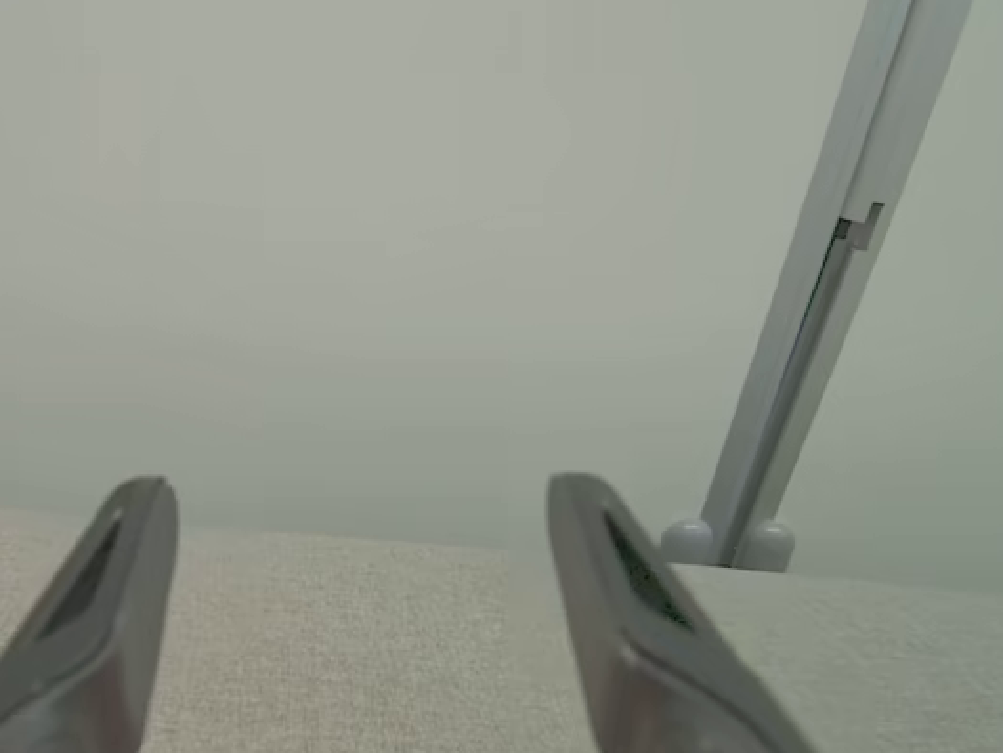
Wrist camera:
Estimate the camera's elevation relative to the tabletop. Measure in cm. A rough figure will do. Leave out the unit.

21

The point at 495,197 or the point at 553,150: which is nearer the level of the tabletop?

point at 495,197

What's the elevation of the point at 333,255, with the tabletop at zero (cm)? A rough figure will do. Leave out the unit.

7

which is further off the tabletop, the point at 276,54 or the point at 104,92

point at 276,54

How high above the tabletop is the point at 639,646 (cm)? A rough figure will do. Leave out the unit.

17

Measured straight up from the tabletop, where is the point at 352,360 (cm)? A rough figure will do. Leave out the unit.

0

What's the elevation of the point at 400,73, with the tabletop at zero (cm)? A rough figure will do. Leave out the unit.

19

